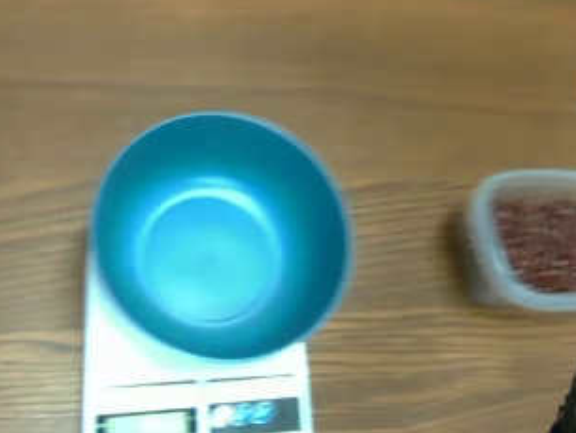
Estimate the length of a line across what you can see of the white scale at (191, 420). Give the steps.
True size ≈ 15.6 cm
Opposite edges: (84, 374), (308, 374)
Size in the image = 308 − 84 = 224 px
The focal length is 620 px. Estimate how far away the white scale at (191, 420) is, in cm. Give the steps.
Distance from the camera = focal length × true size / size in the image = 620 × 15.6 / 224 = 43.2 cm
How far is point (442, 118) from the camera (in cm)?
61.8
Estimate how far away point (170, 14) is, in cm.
57.5
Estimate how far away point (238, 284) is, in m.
0.447
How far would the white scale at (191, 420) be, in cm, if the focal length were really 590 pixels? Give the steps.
Distance from the camera = focal length × true size / size in the image = 590 × 15.6 / 224 = 41.1 cm
